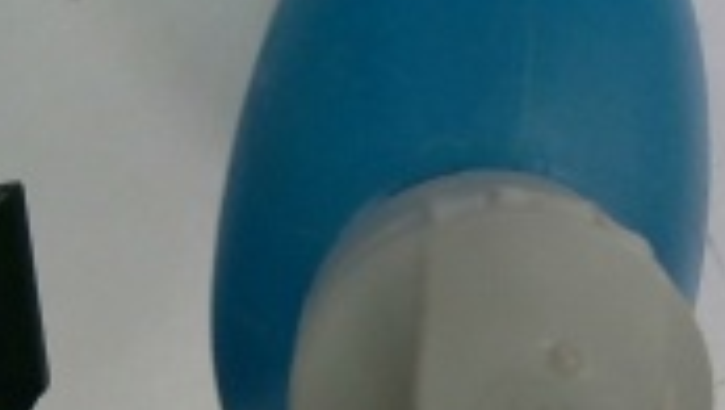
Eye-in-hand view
- From this vantage point, how far off is the point at 178,177? Use inches.
- 10.1 inches.
- From this vantage point, how far off is the point at 383,353? Use inches.
- 2.7 inches.
- From this vantage point, how far off is the point at 77,253? Use inches.
- 10.3 inches.
